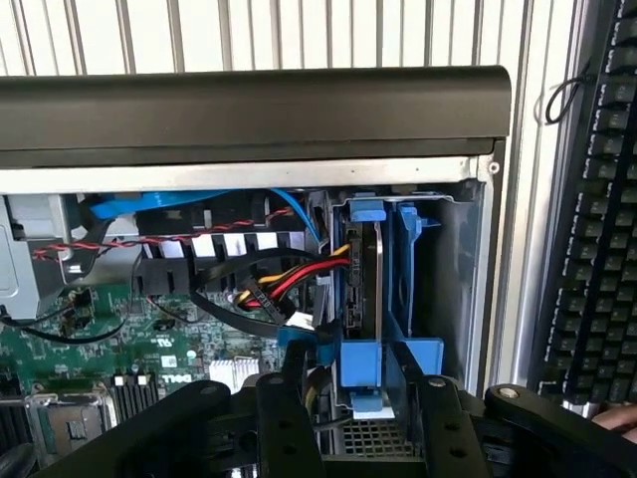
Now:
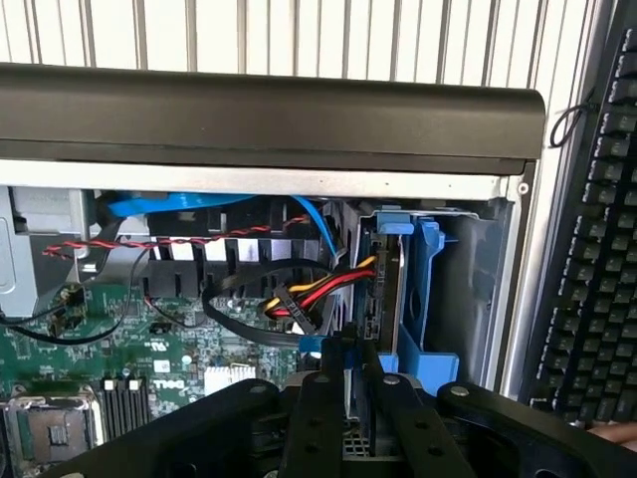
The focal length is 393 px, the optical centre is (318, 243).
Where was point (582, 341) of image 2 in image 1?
[590, 321]
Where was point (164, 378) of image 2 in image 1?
[172, 373]
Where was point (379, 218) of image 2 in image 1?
[351, 206]
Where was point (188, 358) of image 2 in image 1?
[193, 353]
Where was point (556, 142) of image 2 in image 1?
[553, 118]
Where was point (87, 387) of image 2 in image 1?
[100, 384]
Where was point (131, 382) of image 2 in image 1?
[140, 378]
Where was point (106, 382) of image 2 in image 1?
[117, 379]
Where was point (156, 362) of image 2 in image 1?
[163, 358]
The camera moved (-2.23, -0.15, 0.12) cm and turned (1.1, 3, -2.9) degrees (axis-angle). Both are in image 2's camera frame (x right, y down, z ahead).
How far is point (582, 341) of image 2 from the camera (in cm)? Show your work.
Same point in image 1: (590, 321)
Lens distortion: small
Without the rotation = (590, 321) rotated by (-1.1, -3, 2.9) degrees = (557, 339)
Shift in x = 557 - 582 = -25 px
Pixels from centre = 557 - 318 = 239 px
Depth = (focal length × move right - pixels from centre × move ahead) / shift = (393 × (-2.23) - 239 × 0.12) / (-25) = (-876.39 - 28.68) / (-25) = -905.07 / (-25) = 36.2 cm
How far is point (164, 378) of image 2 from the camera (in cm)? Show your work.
Same point in image 1: (172, 373)
Lens distortion: small
Without the rotation = (172, 373) rotated by (-1.1, -3, 2.9) degrees = (140, 376)
Shift in x = 140 - 164 = -24 px
Pixels from centre = 140 - 318 = -178 px
Depth = (focal length × move right - pixels from centre × move ahead) / shift = (393 × (-2.23) - (-178) × 0.12) / (-24) = (-876.39 - (-21.36)) / (-24) = -855.03 / (-24) = 35.6 cm
